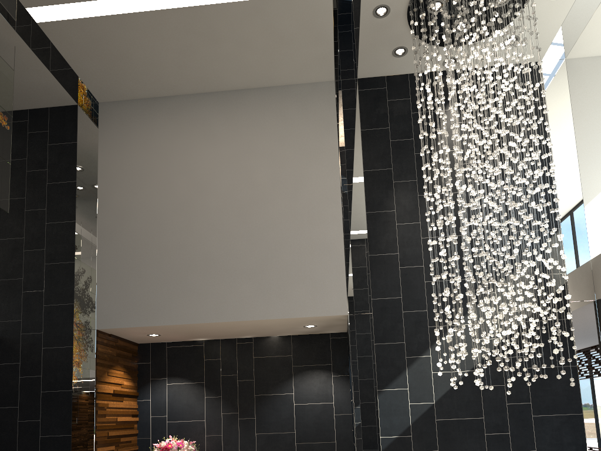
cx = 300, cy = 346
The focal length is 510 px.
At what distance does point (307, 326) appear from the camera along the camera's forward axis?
273 inches

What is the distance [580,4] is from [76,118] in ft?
20.7

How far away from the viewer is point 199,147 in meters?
6.68

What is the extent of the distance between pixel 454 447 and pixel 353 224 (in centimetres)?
298

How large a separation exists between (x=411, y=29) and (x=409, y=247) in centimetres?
246

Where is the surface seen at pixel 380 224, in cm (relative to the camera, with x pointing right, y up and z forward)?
(100, 153, 634)

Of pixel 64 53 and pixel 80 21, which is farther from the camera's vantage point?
pixel 64 53

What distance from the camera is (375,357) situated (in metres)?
6.12

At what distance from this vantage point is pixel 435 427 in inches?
234

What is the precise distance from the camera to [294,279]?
20.8ft

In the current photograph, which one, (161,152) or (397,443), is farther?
(161,152)

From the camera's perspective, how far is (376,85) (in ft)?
21.6

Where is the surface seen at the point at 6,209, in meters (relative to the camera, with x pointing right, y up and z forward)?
(-3.19, 1.49, 5.49)

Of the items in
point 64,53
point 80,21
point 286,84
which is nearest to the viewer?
point 80,21

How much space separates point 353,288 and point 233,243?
1.64 meters

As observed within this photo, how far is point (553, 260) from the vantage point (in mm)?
4833

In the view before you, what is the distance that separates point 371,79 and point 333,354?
147 inches

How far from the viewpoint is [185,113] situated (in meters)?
6.76

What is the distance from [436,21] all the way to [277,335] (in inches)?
170

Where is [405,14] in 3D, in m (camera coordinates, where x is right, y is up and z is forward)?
(1.17, 3.68, 5.60)

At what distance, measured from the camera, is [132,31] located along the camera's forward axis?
567 centimetres

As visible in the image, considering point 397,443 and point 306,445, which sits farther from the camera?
point 306,445

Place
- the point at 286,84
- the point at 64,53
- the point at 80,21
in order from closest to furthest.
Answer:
the point at 80,21, the point at 64,53, the point at 286,84
